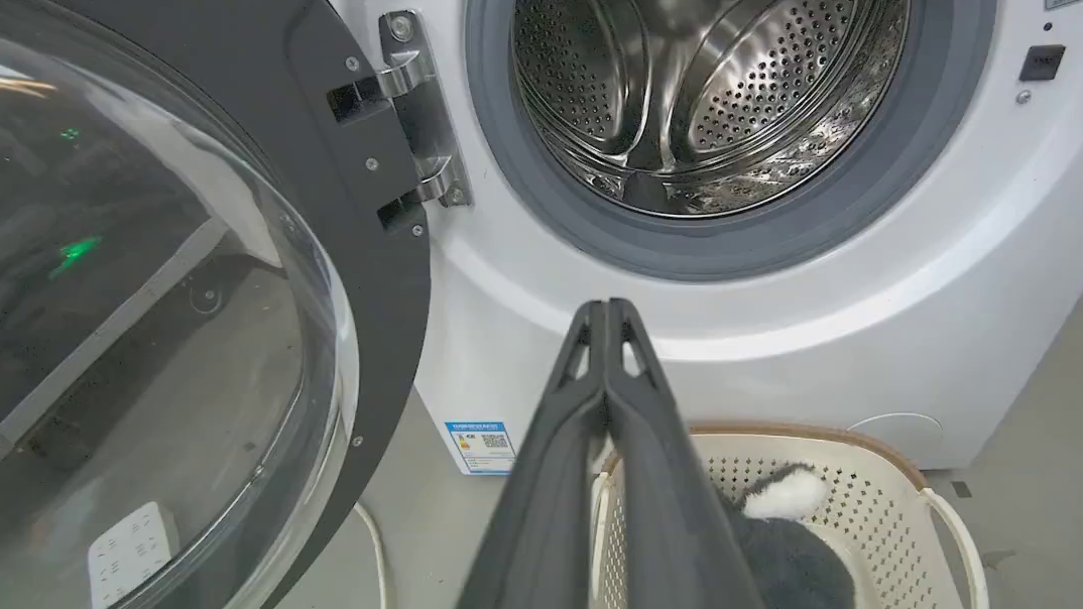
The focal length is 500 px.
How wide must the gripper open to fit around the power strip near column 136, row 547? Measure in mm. Close to 38 mm.
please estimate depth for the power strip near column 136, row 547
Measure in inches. Roughly 11.4 in from the viewpoint.
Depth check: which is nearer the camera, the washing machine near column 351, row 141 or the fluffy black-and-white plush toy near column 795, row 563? Going with the washing machine.
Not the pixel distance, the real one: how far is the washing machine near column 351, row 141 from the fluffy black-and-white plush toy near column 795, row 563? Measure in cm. Best guess: 47.6 cm.
